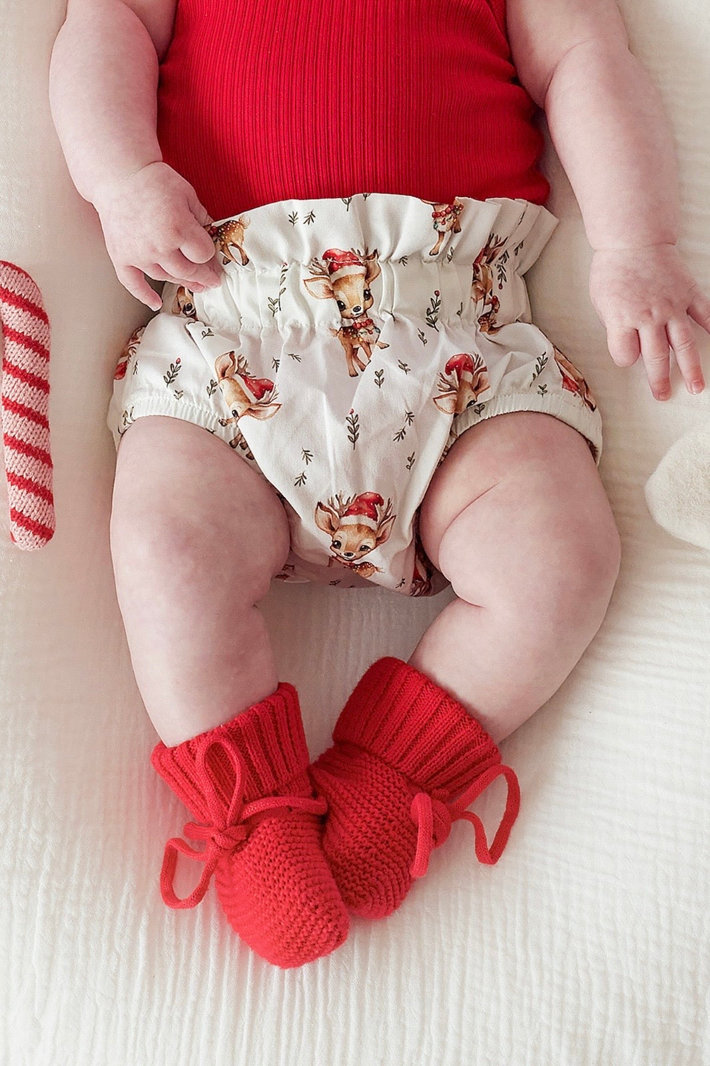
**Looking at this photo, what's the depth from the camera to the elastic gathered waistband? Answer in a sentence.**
The depth is 64.7 cm.

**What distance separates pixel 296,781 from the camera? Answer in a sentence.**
The depth is 61.1 cm.

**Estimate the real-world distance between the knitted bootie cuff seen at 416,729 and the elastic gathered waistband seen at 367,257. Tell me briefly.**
About 20.4 cm.

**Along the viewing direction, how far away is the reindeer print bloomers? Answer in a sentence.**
It's 64.4 cm away.

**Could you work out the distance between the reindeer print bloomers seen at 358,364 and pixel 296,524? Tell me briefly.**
Looks like 7.4 cm.

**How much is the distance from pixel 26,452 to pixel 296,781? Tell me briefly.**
17.7 cm or so.

